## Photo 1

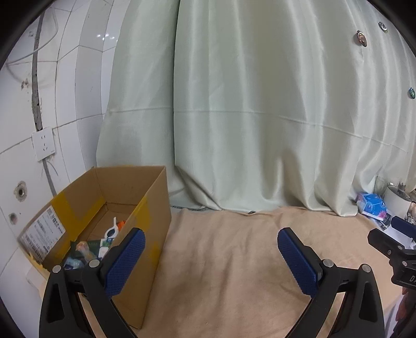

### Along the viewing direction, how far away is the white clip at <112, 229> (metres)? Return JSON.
{"answer_m": 0.377}

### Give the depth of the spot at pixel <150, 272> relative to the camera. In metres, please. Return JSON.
{"answer_m": 0.277}

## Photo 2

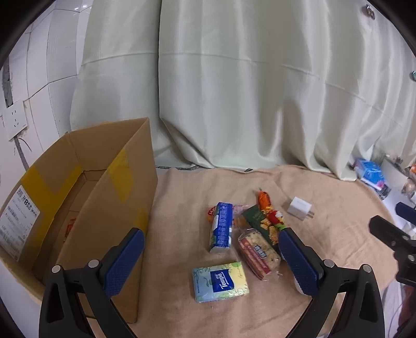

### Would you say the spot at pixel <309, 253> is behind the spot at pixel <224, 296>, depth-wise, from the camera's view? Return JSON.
{"answer": false}

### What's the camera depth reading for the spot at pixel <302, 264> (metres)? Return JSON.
{"answer_m": 0.066}

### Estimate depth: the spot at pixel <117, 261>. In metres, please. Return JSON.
{"answer_m": 0.065}

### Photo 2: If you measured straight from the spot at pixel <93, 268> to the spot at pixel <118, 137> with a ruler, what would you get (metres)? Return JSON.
{"answer_m": 0.289}

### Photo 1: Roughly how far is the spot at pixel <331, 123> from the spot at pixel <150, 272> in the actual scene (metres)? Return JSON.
{"answer_m": 0.581}

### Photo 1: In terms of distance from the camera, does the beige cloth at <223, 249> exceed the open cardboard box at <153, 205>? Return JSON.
{"answer": true}

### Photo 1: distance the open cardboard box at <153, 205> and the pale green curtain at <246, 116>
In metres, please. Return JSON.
{"answer_m": 0.304}

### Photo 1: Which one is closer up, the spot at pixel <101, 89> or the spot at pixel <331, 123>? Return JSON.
{"answer": "spot at pixel <331, 123>"}

